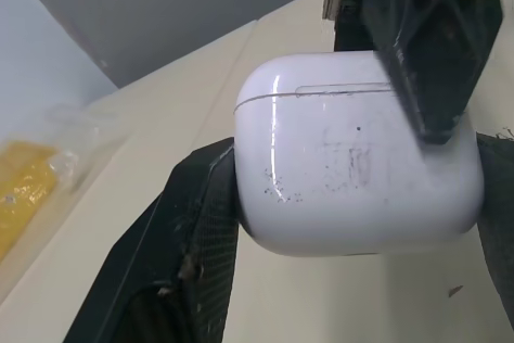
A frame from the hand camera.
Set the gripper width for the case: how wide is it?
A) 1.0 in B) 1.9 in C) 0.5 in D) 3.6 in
B) 1.9 in
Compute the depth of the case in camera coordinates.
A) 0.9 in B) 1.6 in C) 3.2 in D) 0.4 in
C) 3.2 in
